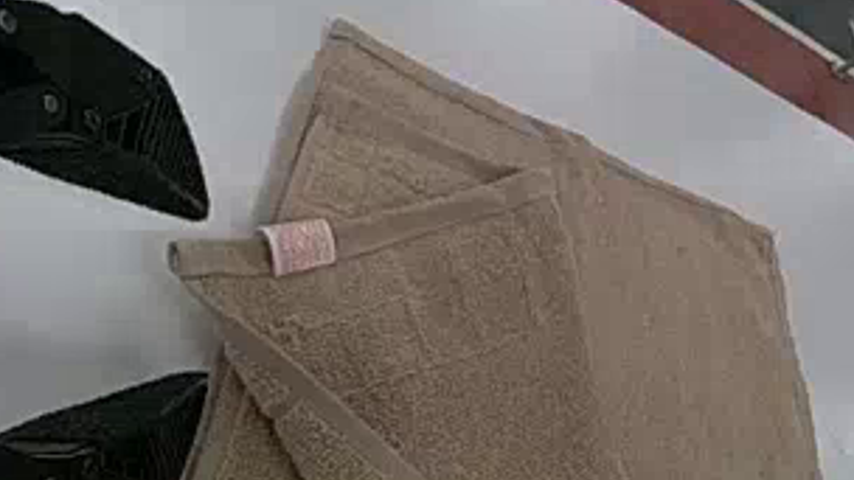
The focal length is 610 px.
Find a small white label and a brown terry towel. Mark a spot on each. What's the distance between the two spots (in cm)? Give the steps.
Small white label: pixel (304, 237), depth ≈ 24.3 cm
Brown terry towel: pixel (526, 464), depth ≈ 26.5 cm
Gap across the image ≈ 13.4 cm
Depth gap = 26.5 - 24.3 = 2.2 cm
Total distance = √(gap across the image² + depth gap²) = √(13.4² + 2.2²) = 13.6 cm
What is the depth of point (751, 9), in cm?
287.3
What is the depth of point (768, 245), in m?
0.419
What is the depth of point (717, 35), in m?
2.595
